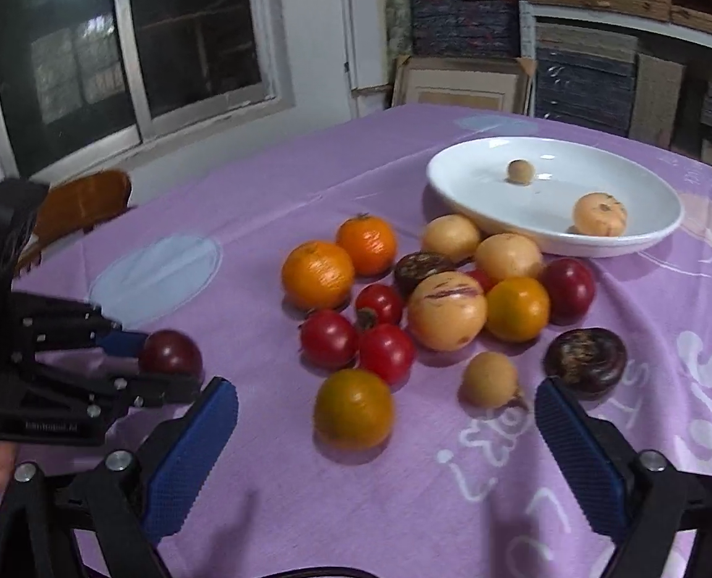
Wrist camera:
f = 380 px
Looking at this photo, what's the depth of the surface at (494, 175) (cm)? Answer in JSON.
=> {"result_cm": 39.1}
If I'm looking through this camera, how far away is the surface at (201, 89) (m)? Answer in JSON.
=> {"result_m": 1.247}
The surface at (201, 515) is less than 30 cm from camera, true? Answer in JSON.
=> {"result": true}
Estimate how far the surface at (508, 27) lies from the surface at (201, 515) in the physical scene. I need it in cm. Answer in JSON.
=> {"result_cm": 169.5}
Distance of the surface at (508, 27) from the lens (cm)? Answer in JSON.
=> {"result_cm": 117.7}
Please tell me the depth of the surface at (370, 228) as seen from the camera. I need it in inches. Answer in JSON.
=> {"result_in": 10.6}
